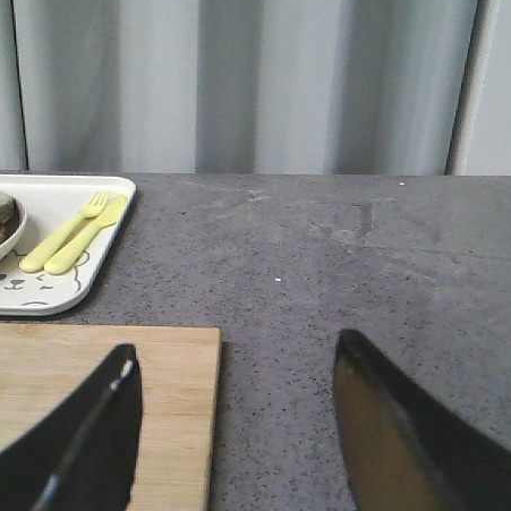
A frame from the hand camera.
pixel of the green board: can't see any green board
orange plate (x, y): can't see any orange plate
the wooden cutting board at 19,403 offset from the gripper tips along pointing direction: 188 mm
